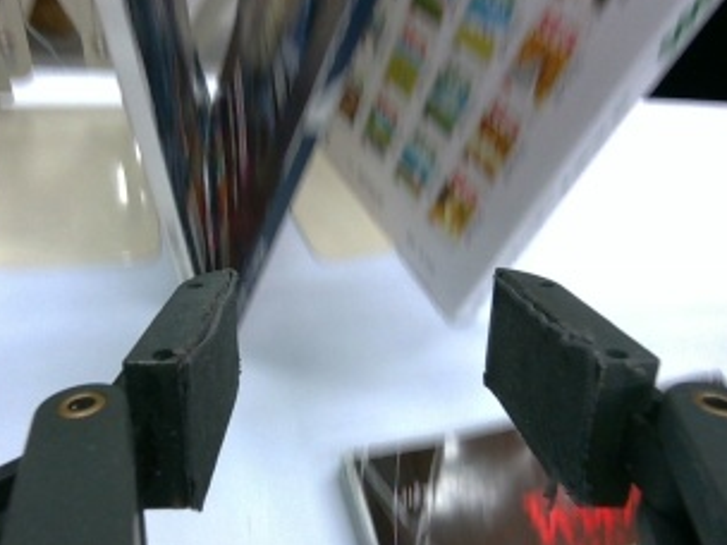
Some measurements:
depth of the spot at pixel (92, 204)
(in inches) It's 10.0 in away.
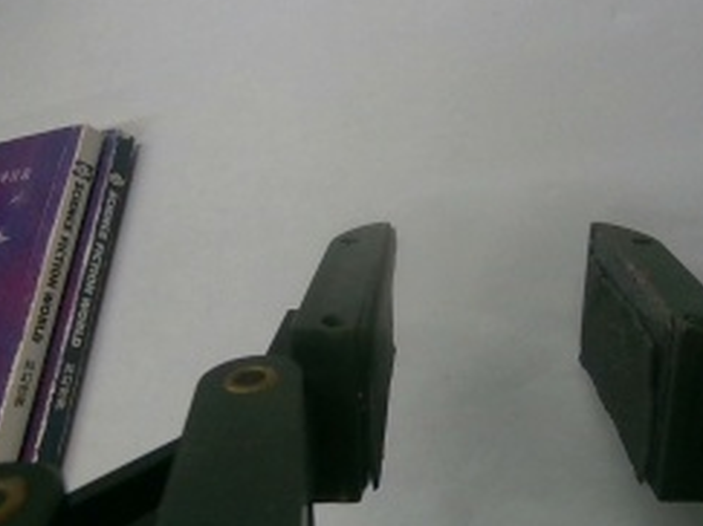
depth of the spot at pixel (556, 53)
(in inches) It's 5.2 in away.
